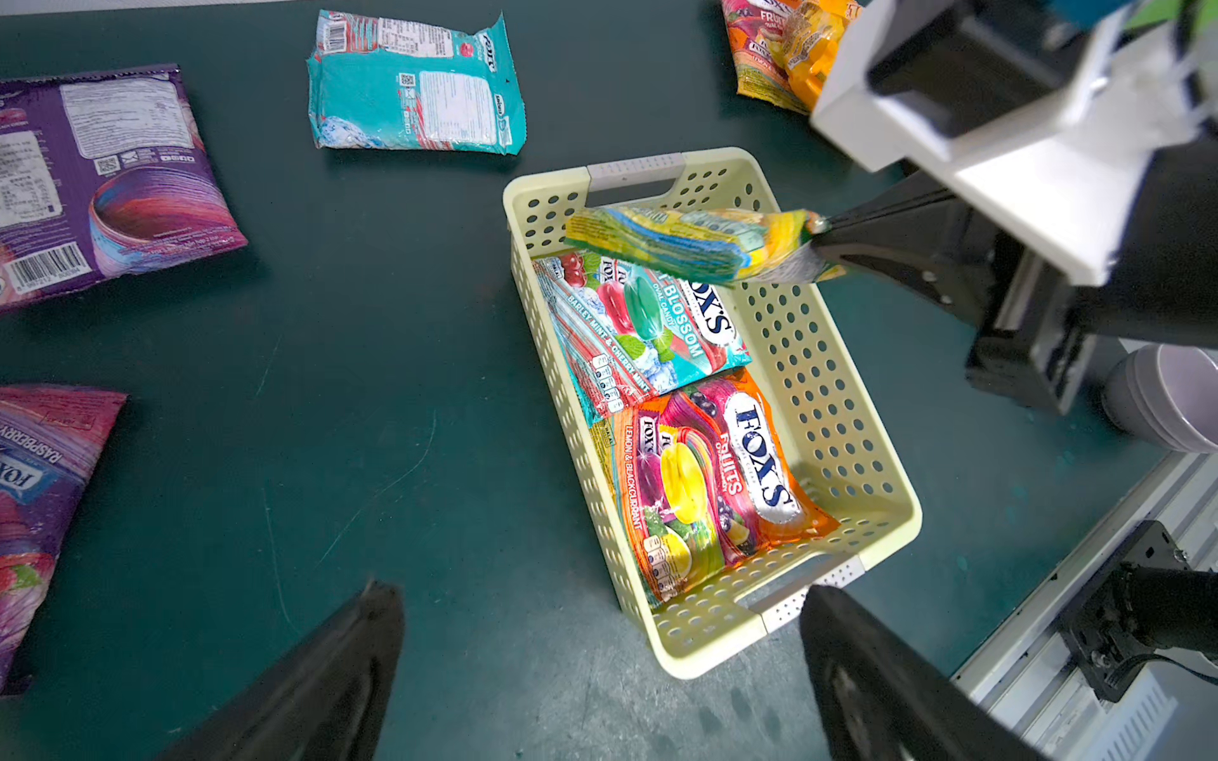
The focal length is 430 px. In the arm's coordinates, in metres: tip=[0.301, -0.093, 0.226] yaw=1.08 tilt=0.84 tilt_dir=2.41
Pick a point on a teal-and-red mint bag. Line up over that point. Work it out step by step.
Teal-and-red mint bag: at (645, 321)
Going straight down, the gripper lands at: (521, 556)
Gap right in the picture ≈ 0.086 m
Gap up in the picture ≈ 0.162 m
Picture right, in the arm's axes = (cos(yaw), sin(yaw)) = (cos(1.08), sin(1.08)) = (0.471, 0.882)
Picture up, in the arm's axes = (-sin(yaw), cos(yaw)) = (-0.882, 0.471)
Move = gap right × picture right + gap up × picture up = 0.086 × (0.471, 0.882) + 0.162 × (-0.882, 0.471) = (-0.102, 0.152) m
Goal = tip + move = (0.301, -0.093) + (-0.102, 0.152) = (0.199, 0.059) m
Distance to move = √((-0.102)² + 0.152²) = 0.183 m
Lined up already (within 0.02 m)? 0.183 ≥ 0.02, so no
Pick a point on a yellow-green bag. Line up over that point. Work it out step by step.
Yellow-green bag: at (686, 248)
Going straight down, the gripper lands at: (521, 556)
Gap right in the picture ≈ 0.060 m
Gap up in the picture ≈ 0.140 m
Picture right, in the arm's axes = (cos(yaw), sin(yaw)) = (cos(1.08), sin(1.08)) = (0.471, 0.882)
Picture up, in the arm's axes = (-sin(yaw), cos(yaw)) = (-0.882, 0.471)
Move = gap right × picture right + gap up × picture up = 0.060 × (0.471, 0.882) + 0.140 × (-0.882, 0.471) = (-0.095, 0.119) m
Goal = tip + move = (0.301, -0.093) + (-0.095, 0.119) = (0.206, 0.026) m
Distance to move = √((-0.095)² + 0.119²) = 0.152 m
Lined up already (within 0.02 m)? 0.152 ≥ 0.02, so no
